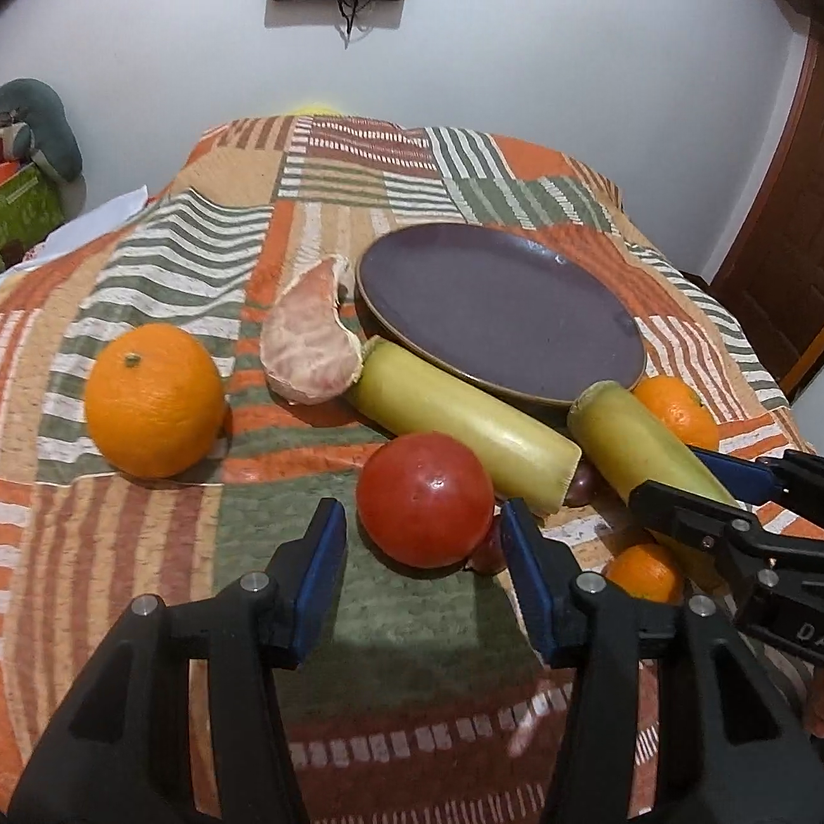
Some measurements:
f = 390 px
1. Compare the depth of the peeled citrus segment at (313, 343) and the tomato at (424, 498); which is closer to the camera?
The tomato is closer to the camera.
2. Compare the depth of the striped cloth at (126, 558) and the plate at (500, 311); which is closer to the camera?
The striped cloth is closer to the camera.
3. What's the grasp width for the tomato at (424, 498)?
Something like 45 mm.
